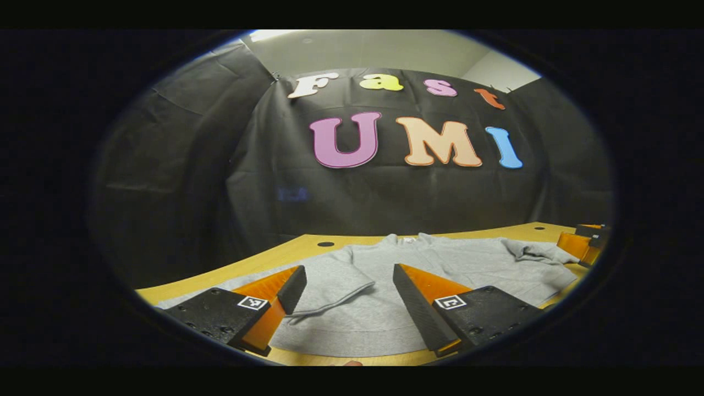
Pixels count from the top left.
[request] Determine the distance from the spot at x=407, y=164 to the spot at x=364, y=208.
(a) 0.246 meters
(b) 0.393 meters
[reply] a
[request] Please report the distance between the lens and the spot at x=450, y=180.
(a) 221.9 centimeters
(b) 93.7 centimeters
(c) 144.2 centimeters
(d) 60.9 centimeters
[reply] d
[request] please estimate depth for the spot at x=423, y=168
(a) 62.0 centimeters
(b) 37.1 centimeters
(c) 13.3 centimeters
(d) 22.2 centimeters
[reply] a
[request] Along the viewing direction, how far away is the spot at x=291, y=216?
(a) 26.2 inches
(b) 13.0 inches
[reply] a
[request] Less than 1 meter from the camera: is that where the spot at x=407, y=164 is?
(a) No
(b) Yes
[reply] b
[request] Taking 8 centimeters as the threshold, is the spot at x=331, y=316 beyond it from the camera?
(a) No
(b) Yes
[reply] b
